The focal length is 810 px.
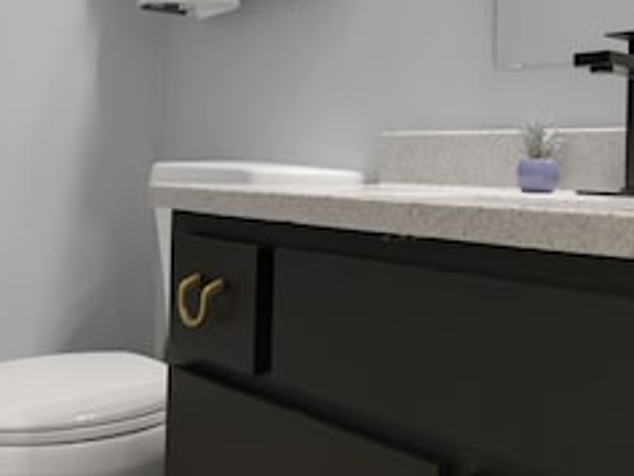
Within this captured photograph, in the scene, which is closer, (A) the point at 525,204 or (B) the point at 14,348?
(A) the point at 525,204

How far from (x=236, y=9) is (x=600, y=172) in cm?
91

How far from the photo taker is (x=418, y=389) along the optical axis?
28.6 inches

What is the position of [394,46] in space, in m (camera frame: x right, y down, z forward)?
(0.13, -0.34, 1.42)

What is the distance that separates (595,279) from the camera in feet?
2.02

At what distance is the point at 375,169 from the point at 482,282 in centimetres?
79

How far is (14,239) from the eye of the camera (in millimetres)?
1718

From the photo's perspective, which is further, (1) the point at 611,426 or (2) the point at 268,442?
(2) the point at 268,442

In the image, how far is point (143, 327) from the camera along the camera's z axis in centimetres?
195

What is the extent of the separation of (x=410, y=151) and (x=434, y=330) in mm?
678

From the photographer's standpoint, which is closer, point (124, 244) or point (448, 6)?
point (448, 6)

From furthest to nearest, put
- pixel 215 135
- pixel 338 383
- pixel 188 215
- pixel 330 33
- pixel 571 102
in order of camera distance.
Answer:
pixel 215 135 → pixel 330 33 → pixel 571 102 → pixel 188 215 → pixel 338 383

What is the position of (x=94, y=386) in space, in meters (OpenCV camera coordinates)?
(-0.35, 0.23, 1.28)

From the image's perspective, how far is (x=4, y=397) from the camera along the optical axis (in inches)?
47.6

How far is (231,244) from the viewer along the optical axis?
0.90 metres

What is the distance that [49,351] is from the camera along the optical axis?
1.80 metres

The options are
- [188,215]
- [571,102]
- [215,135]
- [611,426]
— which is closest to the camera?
[611,426]

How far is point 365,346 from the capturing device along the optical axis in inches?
30.3

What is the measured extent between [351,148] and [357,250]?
2.39 feet

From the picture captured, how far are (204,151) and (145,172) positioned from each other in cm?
20

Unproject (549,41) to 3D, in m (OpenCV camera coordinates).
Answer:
(0.34, -0.29, 1.20)

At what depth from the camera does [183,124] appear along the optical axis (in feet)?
6.23

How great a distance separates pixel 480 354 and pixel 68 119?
1.35 meters
